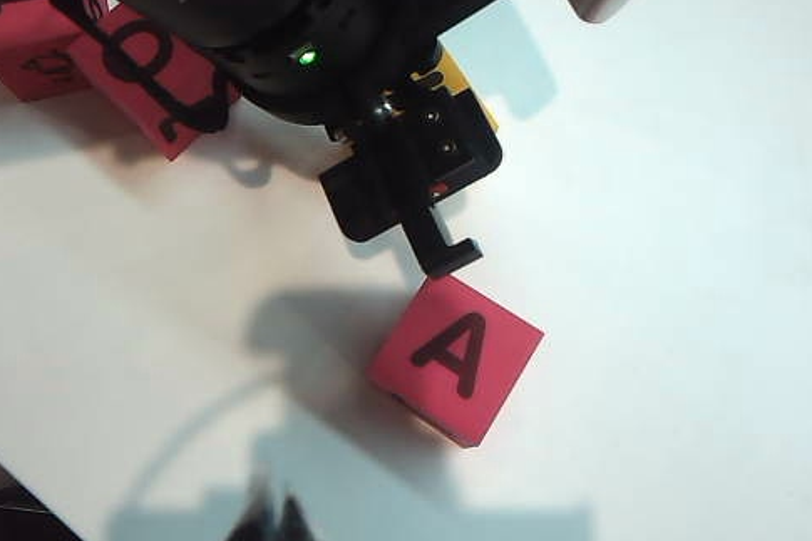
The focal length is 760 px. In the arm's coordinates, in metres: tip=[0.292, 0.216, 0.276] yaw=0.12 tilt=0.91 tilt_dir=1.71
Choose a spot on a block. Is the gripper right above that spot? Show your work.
Block: at (457, 357)
Going straight down, the gripper lands at: (343, 508)
Offset right in the picture ≈ 0.045 m
Offset up in the picture ≈ 0.056 m
Picture right, in the arm's axes = (cos(yaw), sin(yaw)) = (cos(0.12), sin(0.12)) = (0.993, 0.120)
Picture up, in the arm's axes = (-sin(yaw), cos(yaw)) = (-0.120, 0.993)
Move = offset right × picture right + offset up × picture up = 0.045 × (0.993, 0.120) + 0.056 × (-0.120, 0.993) = (0.038, 0.061) m
New position = tip + move = (0.292, 0.216) + (0.038, 0.061) = (0.330, 0.277) m
Distance to move = √(0.038² + 0.061²) = 0.072 m
Lined up (within 0.02 m)? 0.072 ≥ 0.02, so no
